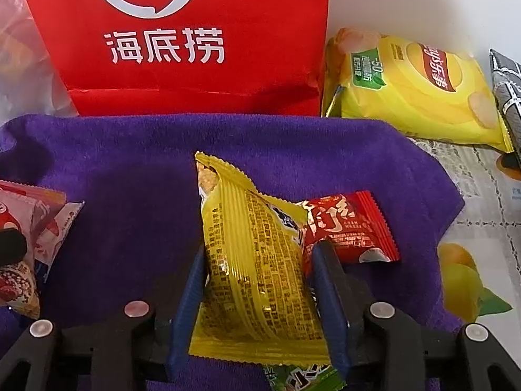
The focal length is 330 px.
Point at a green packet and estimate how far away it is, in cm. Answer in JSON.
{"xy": [300, 389], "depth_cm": 13.1}
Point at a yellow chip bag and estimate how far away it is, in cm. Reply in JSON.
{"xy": [257, 315], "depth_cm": 10.0}
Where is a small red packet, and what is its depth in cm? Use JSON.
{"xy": [350, 220], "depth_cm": 18.1}
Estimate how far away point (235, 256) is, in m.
0.10
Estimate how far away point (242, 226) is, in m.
0.11
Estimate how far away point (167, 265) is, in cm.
19.3
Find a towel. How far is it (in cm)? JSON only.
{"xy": [131, 167], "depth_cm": 24.5}
